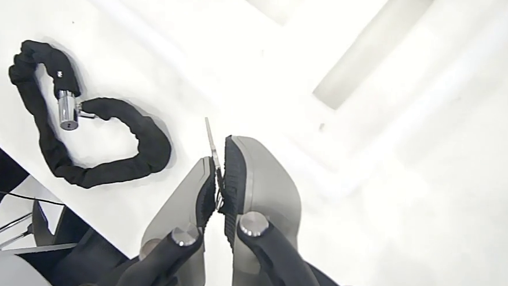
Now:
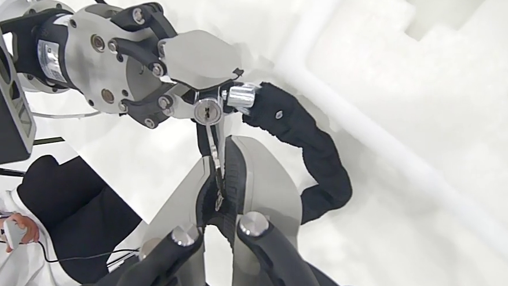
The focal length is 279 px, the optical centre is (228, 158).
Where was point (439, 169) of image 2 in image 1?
[191, 60]
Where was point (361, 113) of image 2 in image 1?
[136, 16]
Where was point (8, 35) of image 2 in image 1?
out of view
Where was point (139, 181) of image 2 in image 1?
out of view
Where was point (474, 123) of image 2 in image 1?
[209, 19]
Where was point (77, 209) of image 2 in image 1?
out of view
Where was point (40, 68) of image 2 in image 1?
out of view
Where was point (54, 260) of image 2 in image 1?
out of view
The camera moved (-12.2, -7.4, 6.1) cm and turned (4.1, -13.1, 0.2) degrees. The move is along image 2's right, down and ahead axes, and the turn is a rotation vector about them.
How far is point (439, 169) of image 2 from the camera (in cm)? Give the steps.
Same point in image 1: (191, 60)
Lens distortion: too large to triangulate
Depth ~ 18.3 cm
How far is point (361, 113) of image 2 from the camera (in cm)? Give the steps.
Same point in image 1: (136, 16)
Lens distortion: small
Without the rotation = (136, 16) rotated by (-4.1, 13.1, -0.2) degrees = (204, 46)
Shift in x = 204 - 361 = -157 px
Pixels from centre = 204 - 228 = -24 px
Depth = (focal length * move right - pixels from centre * move ahead) / shift = (279 * (-12.2) - (-24) * 6.1) / (-157) = (-3403.8 - (-146.4)) / (-157) = -3257.4 / (-157) = 20.7 cm
